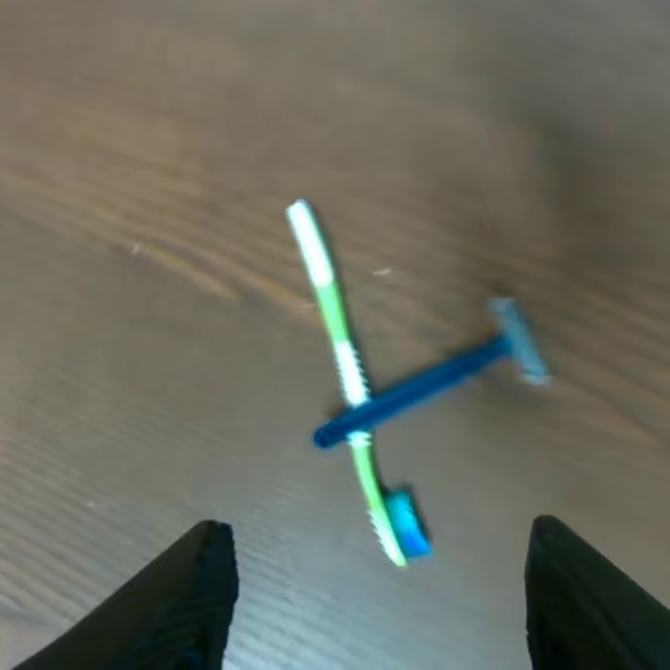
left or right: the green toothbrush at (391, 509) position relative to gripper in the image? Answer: right
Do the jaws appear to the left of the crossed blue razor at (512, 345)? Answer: yes
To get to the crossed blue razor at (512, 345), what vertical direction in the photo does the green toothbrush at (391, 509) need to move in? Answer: up
